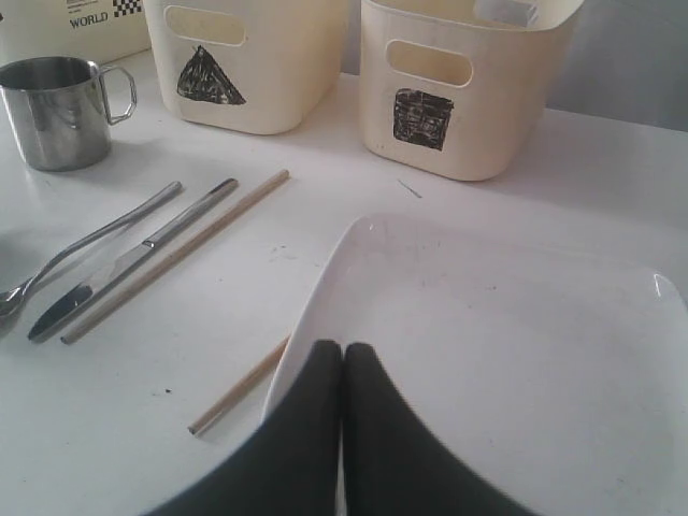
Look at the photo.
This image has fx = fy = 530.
Which side should I shove the square bin near 452,87 from, right or left, so it slides out of the frame across the closer side edge?
=> left
Moving sideways at a steady speed, the square bin near 452,87 would exit the picture slowest by heading which way, right or left?
=> left
